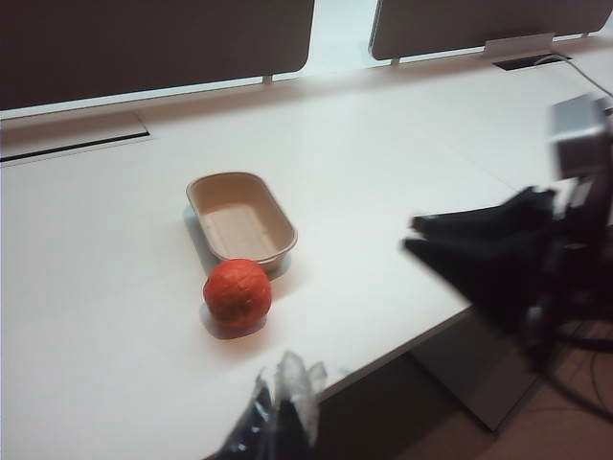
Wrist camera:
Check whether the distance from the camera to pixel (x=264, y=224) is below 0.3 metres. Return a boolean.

false

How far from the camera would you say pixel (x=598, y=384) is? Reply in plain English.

I'd estimate 1.421 metres.

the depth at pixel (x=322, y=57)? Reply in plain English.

I'd say 1.178 metres.

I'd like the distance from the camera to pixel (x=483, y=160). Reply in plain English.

Looks like 0.860 metres.

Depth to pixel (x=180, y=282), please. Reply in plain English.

Somewhere near 0.535 metres.

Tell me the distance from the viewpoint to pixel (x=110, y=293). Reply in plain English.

It's 0.509 metres away.

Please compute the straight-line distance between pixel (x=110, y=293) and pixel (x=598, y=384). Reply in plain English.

Looks like 1.538 metres.

